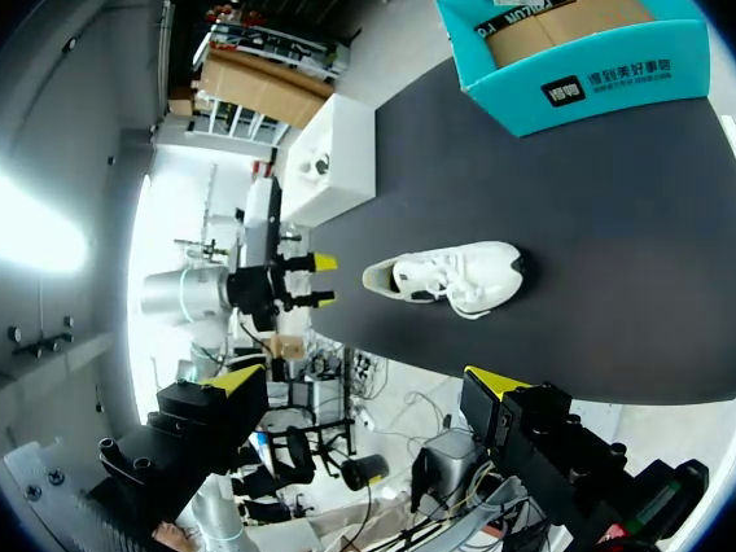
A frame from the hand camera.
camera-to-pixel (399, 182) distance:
0.6 m.
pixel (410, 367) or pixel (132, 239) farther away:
Pixel (132, 239).
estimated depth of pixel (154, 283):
0.4 m.
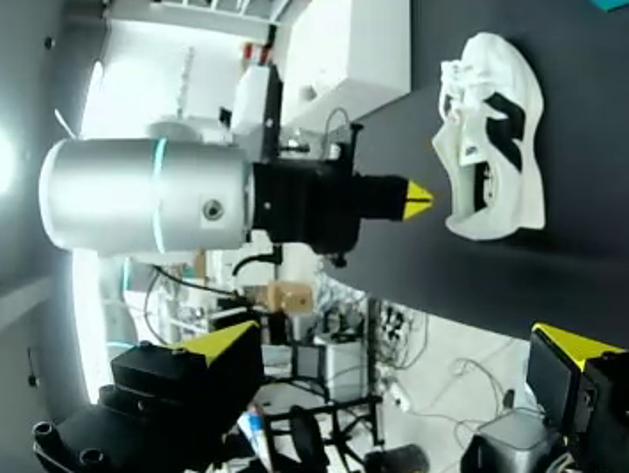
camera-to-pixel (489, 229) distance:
0.4 m.
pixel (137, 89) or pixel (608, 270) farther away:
Pixel (137, 89).
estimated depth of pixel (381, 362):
2.1 m.
